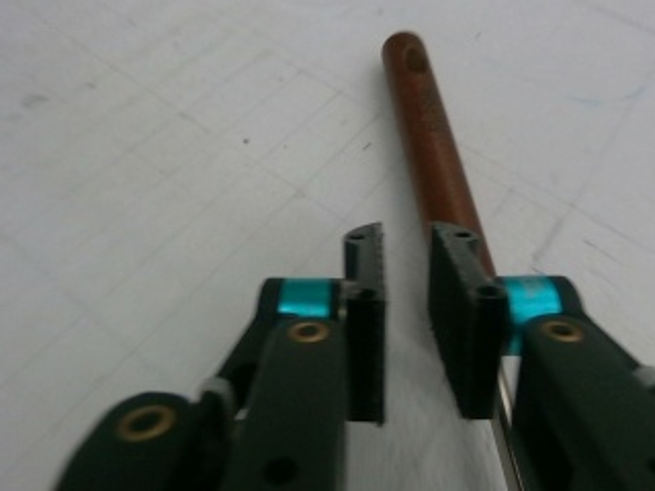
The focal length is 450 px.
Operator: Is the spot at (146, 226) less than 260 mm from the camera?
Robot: yep
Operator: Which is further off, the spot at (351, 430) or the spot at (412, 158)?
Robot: spot at (412, 158)
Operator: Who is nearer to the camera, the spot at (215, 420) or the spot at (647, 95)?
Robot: spot at (215, 420)
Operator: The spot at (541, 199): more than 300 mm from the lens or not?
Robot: nope
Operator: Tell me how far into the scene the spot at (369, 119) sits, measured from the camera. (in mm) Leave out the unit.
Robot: 172
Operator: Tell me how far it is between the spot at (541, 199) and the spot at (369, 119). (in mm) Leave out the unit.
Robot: 70
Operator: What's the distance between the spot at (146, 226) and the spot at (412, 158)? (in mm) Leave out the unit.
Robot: 90
